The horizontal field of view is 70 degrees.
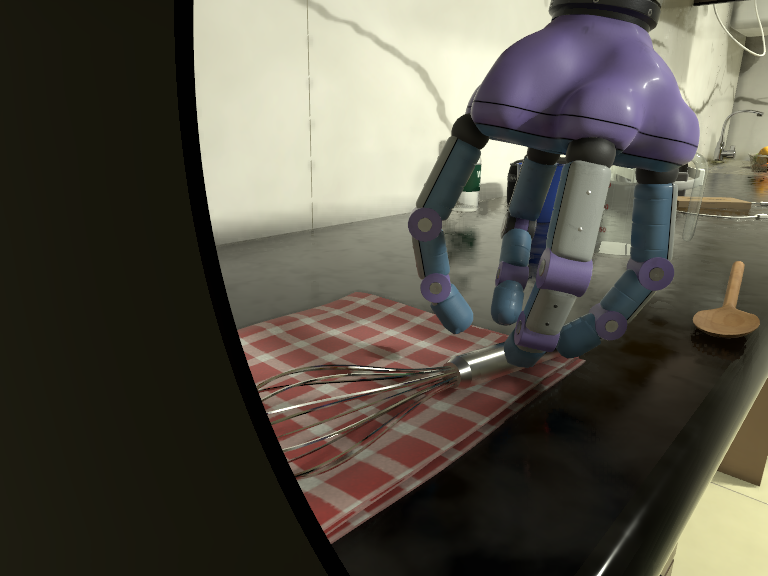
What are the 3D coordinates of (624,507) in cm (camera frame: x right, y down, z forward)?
(11.1, 10.1, 25.2)

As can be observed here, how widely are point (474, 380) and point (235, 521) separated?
31.8cm

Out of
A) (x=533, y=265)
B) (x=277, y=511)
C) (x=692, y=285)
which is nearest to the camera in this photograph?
(x=277, y=511)

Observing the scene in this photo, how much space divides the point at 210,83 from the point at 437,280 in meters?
0.51

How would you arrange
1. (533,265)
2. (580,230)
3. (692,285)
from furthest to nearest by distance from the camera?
(533,265), (692,285), (580,230)

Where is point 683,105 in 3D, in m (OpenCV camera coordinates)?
(0.155, -0.095, 0.283)

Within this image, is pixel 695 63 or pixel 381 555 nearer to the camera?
pixel 381 555

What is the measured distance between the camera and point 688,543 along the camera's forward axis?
1.41 meters

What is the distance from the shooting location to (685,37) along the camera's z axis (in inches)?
80.58

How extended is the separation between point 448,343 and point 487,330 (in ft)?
0.16

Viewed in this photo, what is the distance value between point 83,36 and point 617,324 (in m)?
0.36

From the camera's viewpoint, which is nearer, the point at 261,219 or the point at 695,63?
the point at 261,219

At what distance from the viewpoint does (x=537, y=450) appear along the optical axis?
295mm

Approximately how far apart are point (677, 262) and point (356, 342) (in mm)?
493

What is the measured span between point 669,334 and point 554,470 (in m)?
0.24

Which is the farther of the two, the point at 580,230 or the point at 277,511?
the point at 580,230

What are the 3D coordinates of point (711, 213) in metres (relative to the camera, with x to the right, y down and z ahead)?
(0.660, -0.150, 1.101)

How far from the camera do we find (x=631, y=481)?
0.888 feet

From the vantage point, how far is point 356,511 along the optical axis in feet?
0.78

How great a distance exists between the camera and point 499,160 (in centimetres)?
126.2

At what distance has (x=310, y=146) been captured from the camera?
0.85m

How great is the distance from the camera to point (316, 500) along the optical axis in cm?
24.4

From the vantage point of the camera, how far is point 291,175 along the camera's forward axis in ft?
2.73
